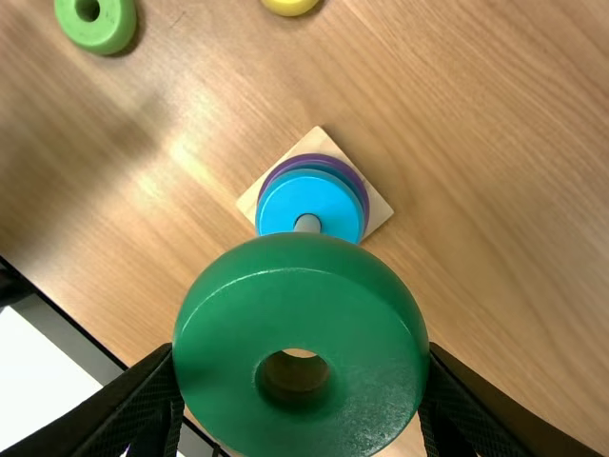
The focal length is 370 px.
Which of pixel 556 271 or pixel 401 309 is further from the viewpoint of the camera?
pixel 556 271

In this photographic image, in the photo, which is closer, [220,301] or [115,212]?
[220,301]

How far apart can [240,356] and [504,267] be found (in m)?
0.273

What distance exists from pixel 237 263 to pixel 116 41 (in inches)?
9.92

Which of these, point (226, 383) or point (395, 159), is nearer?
point (226, 383)

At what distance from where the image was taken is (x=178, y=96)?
276 millimetres

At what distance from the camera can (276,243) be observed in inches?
3.27

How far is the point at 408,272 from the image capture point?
295mm

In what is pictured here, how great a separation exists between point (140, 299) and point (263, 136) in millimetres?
175

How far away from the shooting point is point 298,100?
0.270m

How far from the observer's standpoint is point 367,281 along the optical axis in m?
0.075

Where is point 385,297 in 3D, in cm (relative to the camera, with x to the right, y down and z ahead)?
(1.8, 1.4, 7.5)

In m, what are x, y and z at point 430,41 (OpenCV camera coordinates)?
(0.092, -0.131, 0.255)

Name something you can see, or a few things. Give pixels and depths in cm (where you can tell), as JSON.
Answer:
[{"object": "dark green ring", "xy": [302, 419]}, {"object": "peg", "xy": [308, 223], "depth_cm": 19.9}]

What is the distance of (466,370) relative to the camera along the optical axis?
0.074 m

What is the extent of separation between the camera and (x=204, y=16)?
0.262 meters

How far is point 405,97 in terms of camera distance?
0.868ft

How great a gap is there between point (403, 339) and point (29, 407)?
1.411ft
